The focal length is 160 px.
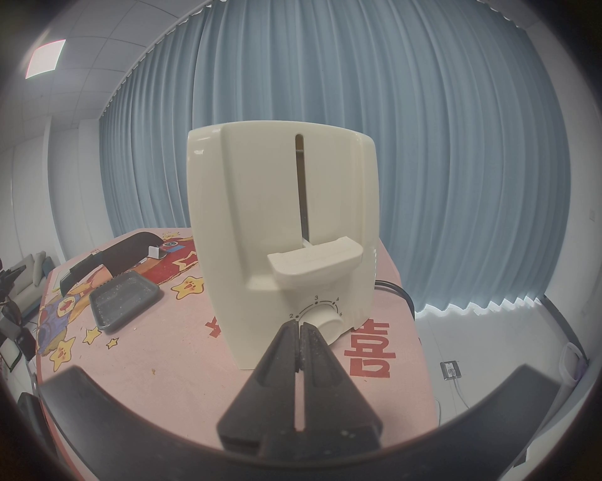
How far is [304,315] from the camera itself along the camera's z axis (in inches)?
3.93

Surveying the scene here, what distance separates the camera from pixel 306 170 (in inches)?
3.23

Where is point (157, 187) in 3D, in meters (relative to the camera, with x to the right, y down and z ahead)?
(-1.387, -0.510, 1.222)

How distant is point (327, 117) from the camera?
734mm

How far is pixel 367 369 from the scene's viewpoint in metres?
0.102

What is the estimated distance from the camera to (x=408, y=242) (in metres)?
0.863

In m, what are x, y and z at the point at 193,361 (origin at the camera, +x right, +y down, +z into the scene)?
(-0.096, 0.108, 0.108)

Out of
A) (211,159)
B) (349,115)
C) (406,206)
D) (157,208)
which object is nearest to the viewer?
(211,159)

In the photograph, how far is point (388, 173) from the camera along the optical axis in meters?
0.754

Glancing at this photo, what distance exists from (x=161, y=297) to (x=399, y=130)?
107.1 cm

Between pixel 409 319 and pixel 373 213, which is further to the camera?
pixel 409 319

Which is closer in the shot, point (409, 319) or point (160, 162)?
point (409, 319)

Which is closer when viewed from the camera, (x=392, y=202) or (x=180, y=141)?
(x=392, y=202)

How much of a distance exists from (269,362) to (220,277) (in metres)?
0.047

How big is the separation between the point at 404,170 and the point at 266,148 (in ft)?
3.017

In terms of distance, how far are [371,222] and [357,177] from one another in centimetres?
3.2

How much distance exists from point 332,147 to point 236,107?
1.146m

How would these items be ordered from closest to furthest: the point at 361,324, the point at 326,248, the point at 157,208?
the point at 326,248, the point at 361,324, the point at 157,208

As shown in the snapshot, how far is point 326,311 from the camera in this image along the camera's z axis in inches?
3.98

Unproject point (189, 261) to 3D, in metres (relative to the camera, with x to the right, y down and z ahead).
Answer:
(-0.228, 0.044, 0.295)

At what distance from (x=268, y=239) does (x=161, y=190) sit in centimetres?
179.9

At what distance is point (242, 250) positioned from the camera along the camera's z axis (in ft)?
0.256

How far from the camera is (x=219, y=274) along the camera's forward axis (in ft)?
0.253
